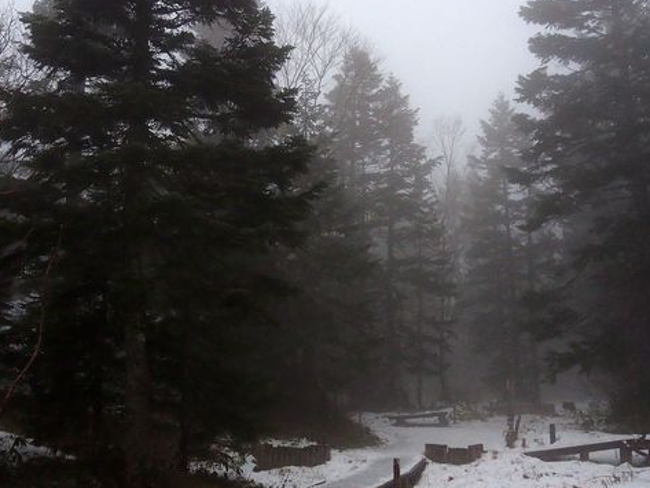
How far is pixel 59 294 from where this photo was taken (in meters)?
13.2

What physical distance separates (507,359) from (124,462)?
34588mm

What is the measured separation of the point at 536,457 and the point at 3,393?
53.7ft

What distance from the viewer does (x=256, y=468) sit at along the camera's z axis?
57.5ft

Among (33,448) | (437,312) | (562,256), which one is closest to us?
(33,448)

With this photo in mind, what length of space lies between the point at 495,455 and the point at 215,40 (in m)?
23.8

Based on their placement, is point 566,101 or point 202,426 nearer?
point 202,426

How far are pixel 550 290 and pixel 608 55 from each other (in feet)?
33.4

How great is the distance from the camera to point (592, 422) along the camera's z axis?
2844 cm

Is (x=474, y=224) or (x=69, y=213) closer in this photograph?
(x=69, y=213)

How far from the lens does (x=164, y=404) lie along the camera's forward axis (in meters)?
13.4

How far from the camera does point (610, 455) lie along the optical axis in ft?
78.6

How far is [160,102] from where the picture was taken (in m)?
12.2

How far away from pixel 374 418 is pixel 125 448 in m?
24.2

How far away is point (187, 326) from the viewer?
13420mm

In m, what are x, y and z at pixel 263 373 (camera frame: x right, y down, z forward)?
(-1.96, 4.10, 20.40)

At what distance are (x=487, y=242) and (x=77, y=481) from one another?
36.7 m

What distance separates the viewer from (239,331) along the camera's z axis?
19.0m

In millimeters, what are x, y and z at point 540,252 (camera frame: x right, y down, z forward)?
(14524, 572, 43695)

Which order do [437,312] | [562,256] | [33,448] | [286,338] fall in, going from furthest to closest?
[437,312] > [562,256] > [286,338] > [33,448]

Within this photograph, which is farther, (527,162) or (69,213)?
(527,162)

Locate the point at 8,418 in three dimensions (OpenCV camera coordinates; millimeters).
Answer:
(-8476, 4682, 17210)

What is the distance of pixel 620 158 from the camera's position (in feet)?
90.0
